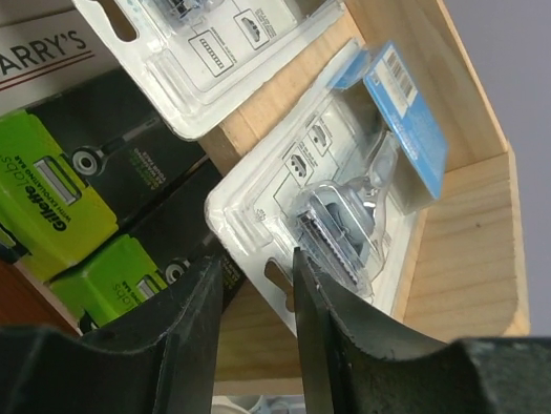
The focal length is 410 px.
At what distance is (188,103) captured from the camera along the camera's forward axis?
0.439 feet

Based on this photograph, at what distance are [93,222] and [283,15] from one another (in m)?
0.18

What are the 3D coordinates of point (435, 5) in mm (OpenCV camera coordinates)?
(99, -125, 259)

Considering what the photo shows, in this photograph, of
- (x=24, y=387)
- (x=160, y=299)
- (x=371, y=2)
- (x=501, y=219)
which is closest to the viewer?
(x=24, y=387)

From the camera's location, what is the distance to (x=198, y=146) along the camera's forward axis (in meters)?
0.37

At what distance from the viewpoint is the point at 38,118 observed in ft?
0.86

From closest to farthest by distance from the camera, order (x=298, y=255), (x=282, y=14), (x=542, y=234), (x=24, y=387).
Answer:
(x=24, y=387) < (x=298, y=255) < (x=282, y=14) < (x=542, y=234)

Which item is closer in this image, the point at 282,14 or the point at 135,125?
the point at 282,14

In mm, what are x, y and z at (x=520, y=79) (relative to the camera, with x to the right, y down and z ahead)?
(190, -99, 325)

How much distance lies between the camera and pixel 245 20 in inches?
7.02

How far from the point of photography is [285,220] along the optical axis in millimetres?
156

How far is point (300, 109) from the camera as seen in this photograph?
18.9 cm

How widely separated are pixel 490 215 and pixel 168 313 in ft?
0.71

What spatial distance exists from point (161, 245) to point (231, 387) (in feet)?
0.37

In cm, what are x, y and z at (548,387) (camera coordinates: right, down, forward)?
(2.0, 1.3, 3.1)

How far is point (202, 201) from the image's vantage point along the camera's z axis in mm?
349

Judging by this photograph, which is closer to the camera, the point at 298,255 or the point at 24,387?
the point at 24,387

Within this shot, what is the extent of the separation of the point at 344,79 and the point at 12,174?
0.660ft

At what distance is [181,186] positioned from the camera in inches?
13.25

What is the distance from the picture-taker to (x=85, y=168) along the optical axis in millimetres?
278

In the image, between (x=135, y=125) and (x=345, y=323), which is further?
(x=135, y=125)

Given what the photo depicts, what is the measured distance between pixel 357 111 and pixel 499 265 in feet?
0.34

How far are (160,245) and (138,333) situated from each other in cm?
23.9
